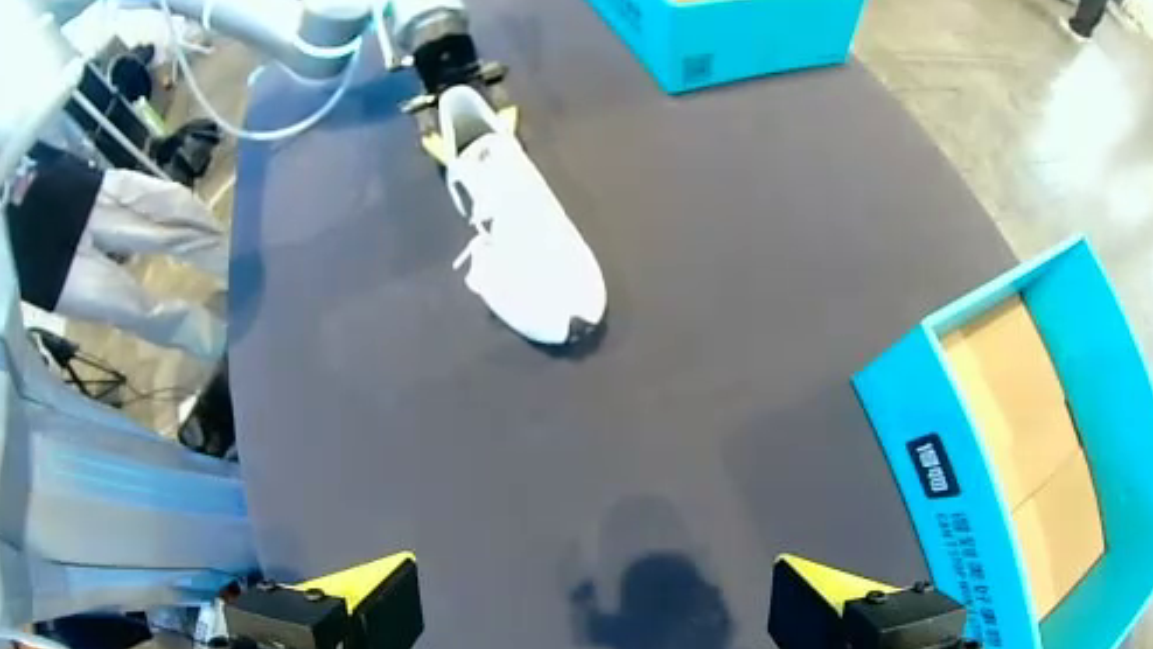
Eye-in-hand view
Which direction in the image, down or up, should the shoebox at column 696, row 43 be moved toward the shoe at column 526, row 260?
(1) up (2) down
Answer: 2
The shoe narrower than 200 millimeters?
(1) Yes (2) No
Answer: 1
